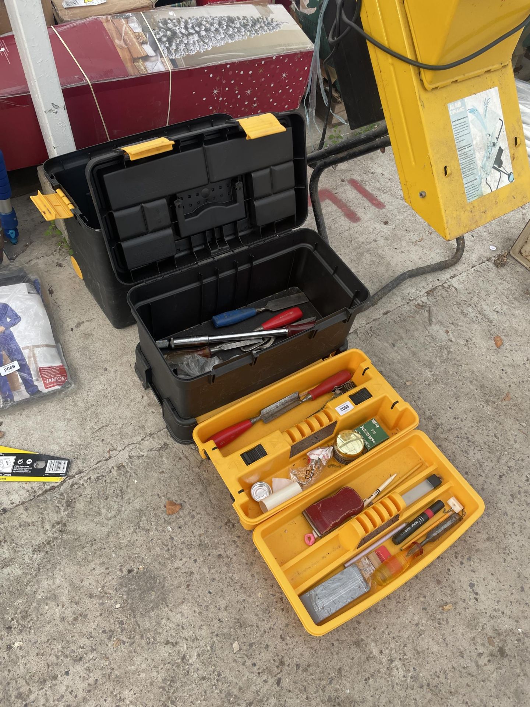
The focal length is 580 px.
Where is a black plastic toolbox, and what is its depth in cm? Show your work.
Pixel: (216, 252)
Endpoints: (171, 127), (264, 384)
Apparent size = sqrt((264 - 171)**2 + (384 - 127)**2) = 273 px
Physical size ~ 49.9 cm
Distance = focal length * physical size / apparent size = 580 * 49.9 / 273 = 106.0 cm
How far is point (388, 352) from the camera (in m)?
1.29
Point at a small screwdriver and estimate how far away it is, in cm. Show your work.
Pixel: (412, 551)
Endpoints: (374, 581), (463, 513)
Apparent size = sqrt((463 - 374)**2 + (581 - 513)**2) = 112 px
Physical size ~ 19.1 cm
Distance = focal length * physical size / apparent size = 580 * 19.1 / 112 = 98.9 cm
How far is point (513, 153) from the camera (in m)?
1.01
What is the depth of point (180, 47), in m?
1.32
